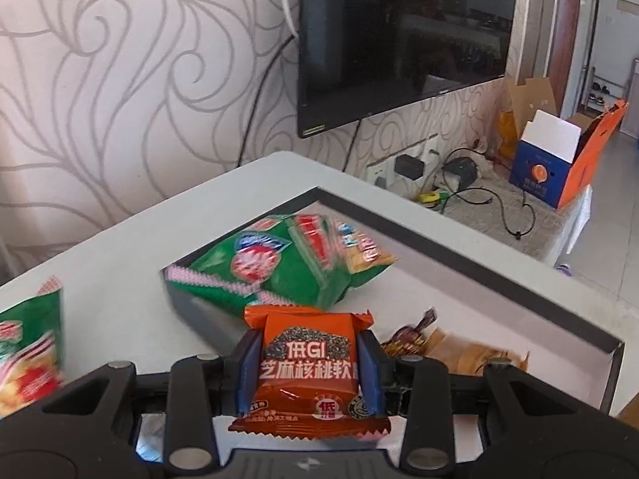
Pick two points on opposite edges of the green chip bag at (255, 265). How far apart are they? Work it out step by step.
True size ≈ 15.8 cm
Edges: (164, 272), (390, 256)
Size in the image = √((390 − 164)² + (272 − 256)²) = 227 px
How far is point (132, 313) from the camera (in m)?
0.30
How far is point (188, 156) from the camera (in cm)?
56.4
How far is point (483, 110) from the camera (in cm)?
135.1
